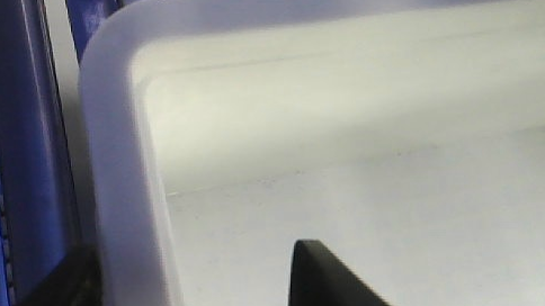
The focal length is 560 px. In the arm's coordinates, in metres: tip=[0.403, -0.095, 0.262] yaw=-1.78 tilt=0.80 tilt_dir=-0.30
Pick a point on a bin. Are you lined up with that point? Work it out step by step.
Bin: at (358, 120)
Where the gripper would land if it went straight down: (193, 289)
Error right in the image ≈ 0.089 m
Error up in the image ≈ 0.096 m
Image right, in the arm's axes = (cos(yaw), sin(yaw)) = (cos(-1.78), sin(-1.78)) = (-0.208, -0.978)
Image up, in the arm's axes = (-sin(yaw), cos(yaw)) = (0.978, -0.208)
Move = error right × image right + error up × image up = 0.089 × (-0.208, -0.978) + 0.096 × (0.978, -0.208) = (0.075, -0.107) m
Goal = tip + move = (0.403, -0.095) + (0.075, -0.107) = (0.478, -0.202) m
Distance to move = √(0.075² + (-0.107)²) = 0.131 m
Lined up (within 0.02 m)? 0.131 ≥ 0.02, so no
